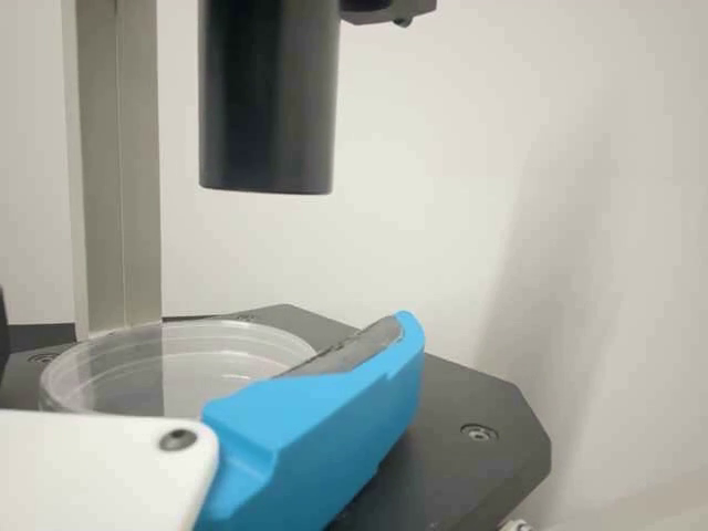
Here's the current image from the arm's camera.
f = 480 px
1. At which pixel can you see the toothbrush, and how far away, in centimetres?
I'd need a view that shows the toothbrush, and this one doesn't.
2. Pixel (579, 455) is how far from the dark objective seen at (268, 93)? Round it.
29 centimetres.
